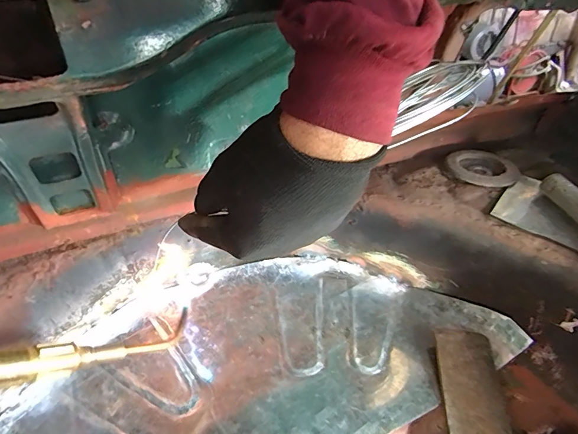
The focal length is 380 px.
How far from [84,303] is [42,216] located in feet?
0.385

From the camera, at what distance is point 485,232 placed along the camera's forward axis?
1.342 ft

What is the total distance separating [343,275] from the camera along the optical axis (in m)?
0.502

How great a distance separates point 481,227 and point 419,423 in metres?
0.215

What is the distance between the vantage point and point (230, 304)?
47.4 cm

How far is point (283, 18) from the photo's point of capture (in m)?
0.208

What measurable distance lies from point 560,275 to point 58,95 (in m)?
0.439

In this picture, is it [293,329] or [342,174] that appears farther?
[293,329]

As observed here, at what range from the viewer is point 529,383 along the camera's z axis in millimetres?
403

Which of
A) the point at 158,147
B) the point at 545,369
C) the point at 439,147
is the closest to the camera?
the point at 158,147

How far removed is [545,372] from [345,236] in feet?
0.837

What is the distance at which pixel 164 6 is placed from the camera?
0.222 metres

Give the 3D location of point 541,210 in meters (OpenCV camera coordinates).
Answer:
(0.280, -0.007, 0.422)

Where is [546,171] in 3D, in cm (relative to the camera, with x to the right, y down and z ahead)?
(32.6, -5.8, 48.2)

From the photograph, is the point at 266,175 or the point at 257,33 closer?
the point at 266,175

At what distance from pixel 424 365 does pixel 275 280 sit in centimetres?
20.0

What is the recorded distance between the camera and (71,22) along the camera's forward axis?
0.665 ft

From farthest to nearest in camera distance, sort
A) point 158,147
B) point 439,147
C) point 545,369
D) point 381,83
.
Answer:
point 439,147 > point 545,369 > point 158,147 > point 381,83

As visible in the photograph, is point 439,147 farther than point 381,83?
Yes

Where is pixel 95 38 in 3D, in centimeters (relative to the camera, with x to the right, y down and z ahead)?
(-10.6, -9.8, 20.8)

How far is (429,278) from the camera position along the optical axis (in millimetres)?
473

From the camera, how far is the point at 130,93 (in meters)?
0.307

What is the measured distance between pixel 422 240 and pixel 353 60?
309 mm
